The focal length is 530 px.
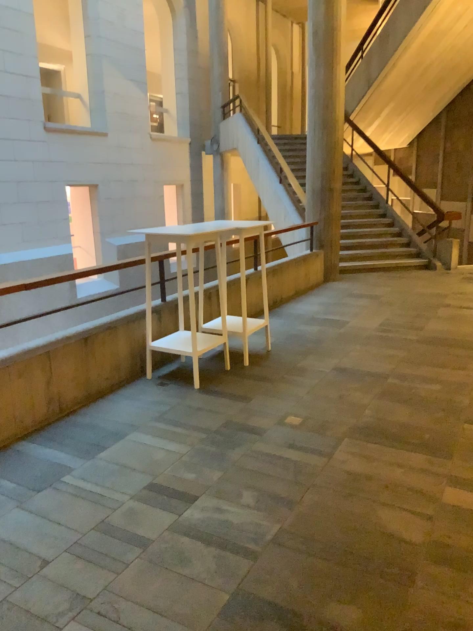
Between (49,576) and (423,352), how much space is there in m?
3.58

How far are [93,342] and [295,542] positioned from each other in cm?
216

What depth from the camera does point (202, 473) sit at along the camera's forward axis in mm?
2834

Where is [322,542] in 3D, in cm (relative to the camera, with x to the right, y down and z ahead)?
(37, 100, 226)

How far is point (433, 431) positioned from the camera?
3.21 meters

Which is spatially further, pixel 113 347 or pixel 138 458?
pixel 113 347

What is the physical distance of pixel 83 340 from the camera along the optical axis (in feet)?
12.3

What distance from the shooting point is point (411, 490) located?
2.61 m

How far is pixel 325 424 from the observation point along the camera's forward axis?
11.0 feet

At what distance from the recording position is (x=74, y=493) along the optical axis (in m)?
2.65

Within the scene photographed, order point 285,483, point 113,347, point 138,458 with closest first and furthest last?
point 285,483 < point 138,458 < point 113,347

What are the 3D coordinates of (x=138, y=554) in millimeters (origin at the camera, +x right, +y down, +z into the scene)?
(-409, 1030, 2209)

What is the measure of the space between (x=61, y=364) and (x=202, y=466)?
4.19ft

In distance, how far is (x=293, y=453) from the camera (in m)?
3.01

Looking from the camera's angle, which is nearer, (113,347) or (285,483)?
(285,483)

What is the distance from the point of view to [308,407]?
363cm

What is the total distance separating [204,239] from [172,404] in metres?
1.26

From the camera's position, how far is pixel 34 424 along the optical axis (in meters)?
3.36

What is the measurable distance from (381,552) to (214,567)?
0.70 meters

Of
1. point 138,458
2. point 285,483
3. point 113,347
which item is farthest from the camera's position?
point 113,347

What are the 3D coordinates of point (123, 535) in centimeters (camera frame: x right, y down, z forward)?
(-50, 100, 234)

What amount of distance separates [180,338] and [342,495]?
6.69ft
